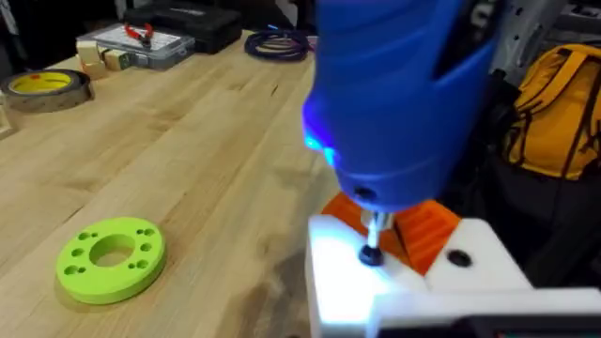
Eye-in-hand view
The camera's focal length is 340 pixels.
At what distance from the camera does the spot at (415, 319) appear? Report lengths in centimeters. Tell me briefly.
The spot at (415, 319) lies at roughly 9.7 cm from the camera.

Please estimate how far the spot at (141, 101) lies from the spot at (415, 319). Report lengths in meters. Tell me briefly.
Straight-line distance, the spot at (141, 101) to the spot at (415, 319): 0.584 m.

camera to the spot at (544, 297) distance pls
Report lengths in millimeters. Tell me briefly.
Looking through the camera, the spot at (544, 297) is about 107 mm away.

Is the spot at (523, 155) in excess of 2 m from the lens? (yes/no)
no

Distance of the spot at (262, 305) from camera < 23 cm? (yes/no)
no

